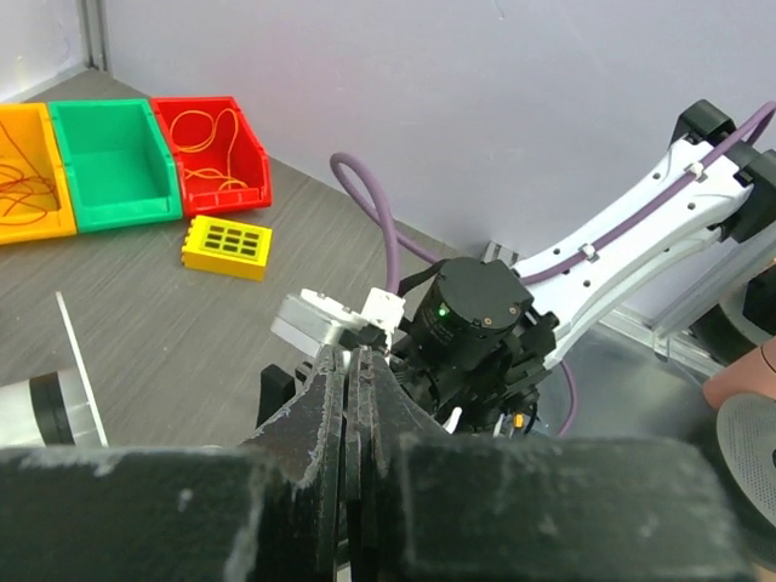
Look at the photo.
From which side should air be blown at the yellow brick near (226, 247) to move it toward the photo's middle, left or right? left
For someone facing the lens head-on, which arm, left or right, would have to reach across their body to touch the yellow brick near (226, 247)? left
